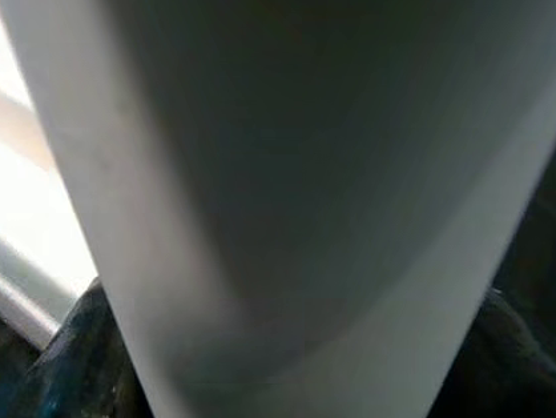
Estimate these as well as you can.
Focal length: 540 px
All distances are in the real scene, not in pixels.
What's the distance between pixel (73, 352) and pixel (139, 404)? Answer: 0.4 inches.
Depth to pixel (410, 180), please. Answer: 2.0 inches.
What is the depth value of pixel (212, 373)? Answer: 2.2 inches.
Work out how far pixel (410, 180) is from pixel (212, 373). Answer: 1.1 inches.
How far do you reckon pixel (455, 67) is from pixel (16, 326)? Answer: 4.8 inches.
